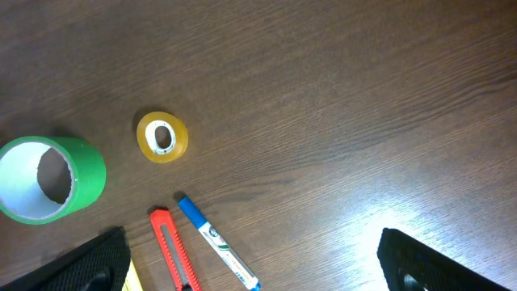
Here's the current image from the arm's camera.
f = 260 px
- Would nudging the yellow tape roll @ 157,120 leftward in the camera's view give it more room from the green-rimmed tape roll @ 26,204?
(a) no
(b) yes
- a
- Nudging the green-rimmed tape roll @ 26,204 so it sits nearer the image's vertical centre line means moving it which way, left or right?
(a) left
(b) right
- b
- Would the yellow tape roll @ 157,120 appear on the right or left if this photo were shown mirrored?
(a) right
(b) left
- a
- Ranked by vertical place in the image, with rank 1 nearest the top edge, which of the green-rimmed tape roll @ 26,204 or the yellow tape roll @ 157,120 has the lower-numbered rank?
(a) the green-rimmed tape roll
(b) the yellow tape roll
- b
